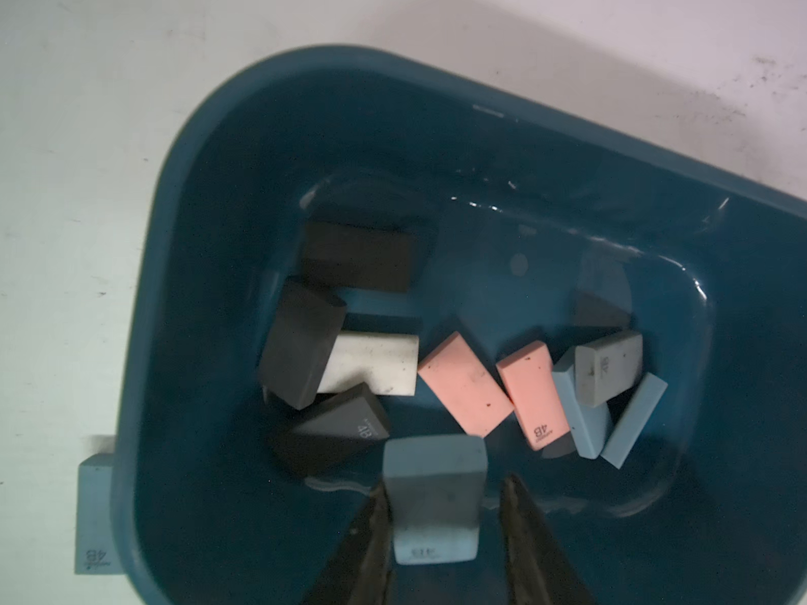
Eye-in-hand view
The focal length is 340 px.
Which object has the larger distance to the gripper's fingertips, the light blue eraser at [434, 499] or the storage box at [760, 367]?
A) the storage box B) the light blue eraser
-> A
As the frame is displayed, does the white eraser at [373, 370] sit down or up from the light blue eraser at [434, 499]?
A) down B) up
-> B
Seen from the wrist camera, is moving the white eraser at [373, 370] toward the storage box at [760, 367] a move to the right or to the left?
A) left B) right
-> B
